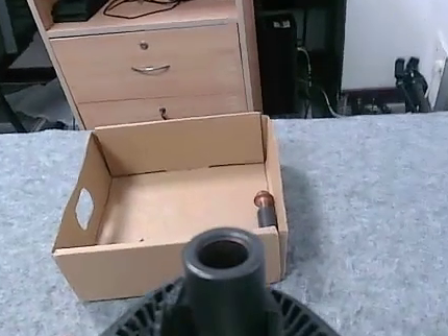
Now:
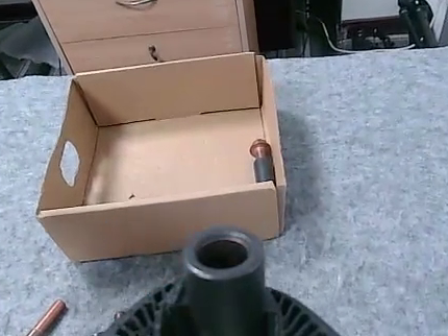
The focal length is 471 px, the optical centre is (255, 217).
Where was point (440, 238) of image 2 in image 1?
[434, 285]
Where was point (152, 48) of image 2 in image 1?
[162, 110]
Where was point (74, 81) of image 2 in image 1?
[93, 134]
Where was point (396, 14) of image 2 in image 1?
[393, 85]
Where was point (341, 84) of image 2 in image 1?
[340, 143]
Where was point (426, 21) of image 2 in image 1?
[421, 92]
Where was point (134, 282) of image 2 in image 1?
hidden
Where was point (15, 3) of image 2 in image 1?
[35, 67]
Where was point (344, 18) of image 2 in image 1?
[344, 87]
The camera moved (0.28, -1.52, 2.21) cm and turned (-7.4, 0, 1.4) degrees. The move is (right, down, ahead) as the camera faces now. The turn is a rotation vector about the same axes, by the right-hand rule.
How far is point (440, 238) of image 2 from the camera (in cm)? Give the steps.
Same point in image 1: (434, 285)
Lens distortion: small
With the camera's turn undone = (434, 285) rotated by (7.4, 0, -1.4) degrees = (433, 219)
Shift in y = 219 − 238 = -19 px
Pixels from centre = 219 − 217 = 2 px
Depth = (focal length × move down − pixels from centre × move ahead) / shift = (471 × (-1.52) − 2 × 2.21) / (-19) = (-715.92 − 4.42) / (-19) = -720.34 / (-19) = 37.9 cm
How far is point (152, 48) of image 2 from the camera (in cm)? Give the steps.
Same point in image 1: (162, 110)
Lens distortion: small
With the camera's turn undone = (162, 110) rotated by (7.4, 0, -1.4) degrees = (155, 46)
Shift in x = 155 − 152 = 3 px, too small to triangulate
Depth by eye ≈ 122.1 cm
